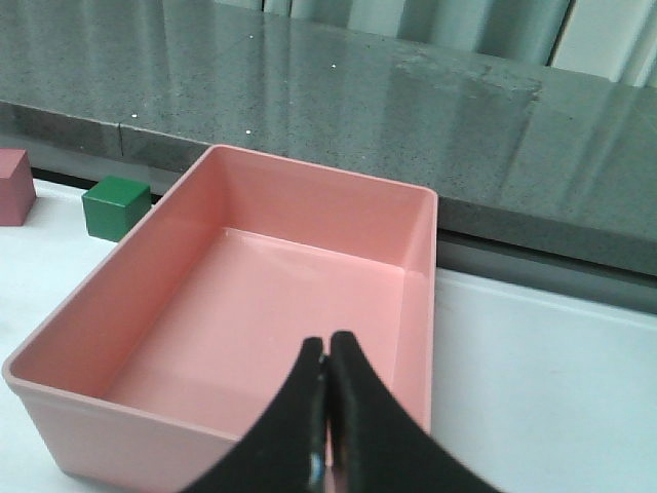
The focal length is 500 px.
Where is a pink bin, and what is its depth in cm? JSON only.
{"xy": [265, 252], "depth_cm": 55.5}
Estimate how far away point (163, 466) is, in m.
0.301
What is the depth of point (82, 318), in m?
0.343
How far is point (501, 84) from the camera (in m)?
0.890
